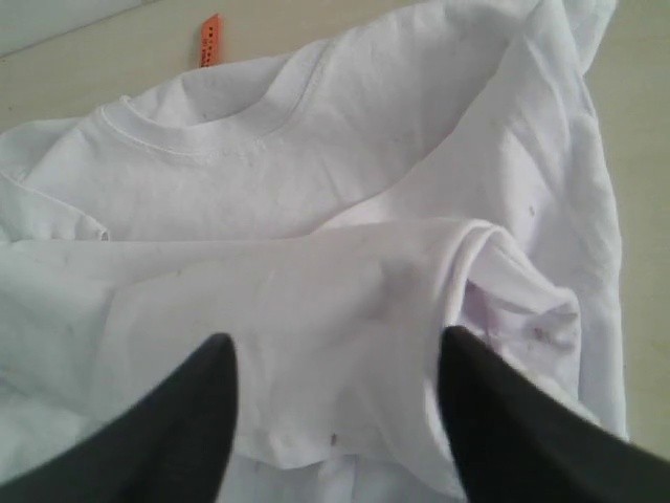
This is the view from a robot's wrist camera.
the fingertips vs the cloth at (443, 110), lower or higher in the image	lower
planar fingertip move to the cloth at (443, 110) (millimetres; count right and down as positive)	[50, -42]
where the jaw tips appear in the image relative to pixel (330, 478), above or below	above
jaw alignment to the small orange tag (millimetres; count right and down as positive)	[-75, -76]
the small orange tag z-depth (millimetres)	325
